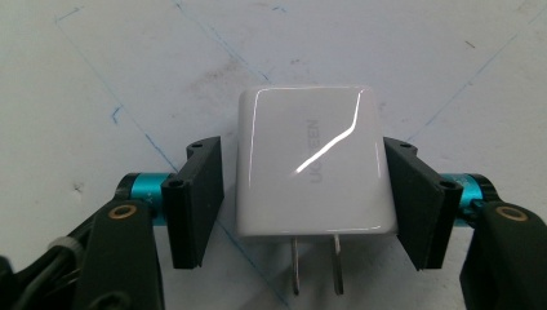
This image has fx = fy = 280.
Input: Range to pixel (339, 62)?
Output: 13.2 cm.
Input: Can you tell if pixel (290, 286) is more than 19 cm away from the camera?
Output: No.
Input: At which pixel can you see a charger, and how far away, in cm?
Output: (314, 162), 8.0 cm
